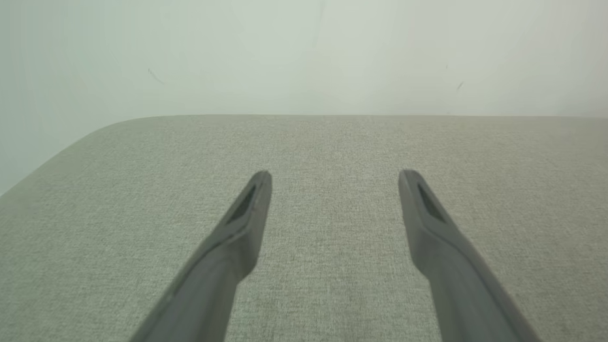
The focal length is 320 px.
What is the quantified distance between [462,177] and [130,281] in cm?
28.8

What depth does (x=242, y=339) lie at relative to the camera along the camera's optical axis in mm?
187

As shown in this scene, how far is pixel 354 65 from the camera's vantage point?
1.932ft

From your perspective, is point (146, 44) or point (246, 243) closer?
point (246, 243)

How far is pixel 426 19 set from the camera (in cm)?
54.1

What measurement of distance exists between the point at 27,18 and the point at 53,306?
2.040 feet

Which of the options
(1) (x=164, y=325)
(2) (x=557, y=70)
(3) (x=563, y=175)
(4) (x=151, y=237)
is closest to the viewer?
(1) (x=164, y=325)

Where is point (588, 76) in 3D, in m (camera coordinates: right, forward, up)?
(0.560, 0.559, 0.187)

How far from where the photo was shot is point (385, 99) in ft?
2.02

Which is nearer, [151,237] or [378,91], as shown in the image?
[151,237]

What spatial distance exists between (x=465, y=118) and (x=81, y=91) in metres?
0.71

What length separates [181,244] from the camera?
0.816 ft

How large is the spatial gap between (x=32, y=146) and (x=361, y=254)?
2.669 feet

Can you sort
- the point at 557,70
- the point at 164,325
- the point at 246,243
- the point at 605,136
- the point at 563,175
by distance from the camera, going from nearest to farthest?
the point at 164,325 < the point at 246,243 < the point at 563,175 < the point at 605,136 < the point at 557,70

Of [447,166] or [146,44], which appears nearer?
[447,166]

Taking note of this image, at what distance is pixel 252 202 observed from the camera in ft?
0.31

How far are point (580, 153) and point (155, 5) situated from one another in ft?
2.22

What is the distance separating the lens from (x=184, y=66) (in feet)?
2.02

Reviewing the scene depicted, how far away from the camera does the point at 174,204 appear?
11.40 inches

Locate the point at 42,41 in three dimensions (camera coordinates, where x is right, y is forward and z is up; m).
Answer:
(-0.486, 0.609, 0.241)

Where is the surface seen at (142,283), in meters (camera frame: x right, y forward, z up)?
(-0.110, 0.224, -0.077)

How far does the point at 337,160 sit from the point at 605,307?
240mm

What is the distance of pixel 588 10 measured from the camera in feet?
1.66
